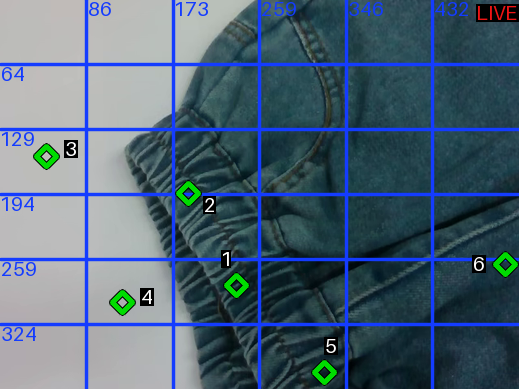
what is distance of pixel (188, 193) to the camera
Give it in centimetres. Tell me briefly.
Pixel (188, 193) appears at a camera distance of 25.5 cm.

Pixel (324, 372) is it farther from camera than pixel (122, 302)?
no

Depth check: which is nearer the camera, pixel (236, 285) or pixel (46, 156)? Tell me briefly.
Between pixel (236, 285) and pixel (46, 156), the one that comes first in depth is pixel (236, 285).

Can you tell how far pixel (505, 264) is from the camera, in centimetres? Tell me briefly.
Measured from the camera, pixel (505, 264) is 23.5 cm away.

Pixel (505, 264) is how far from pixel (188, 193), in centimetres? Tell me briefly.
distance from pixel (188, 193) to pixel (505, 264) is roughly 15.6 cm

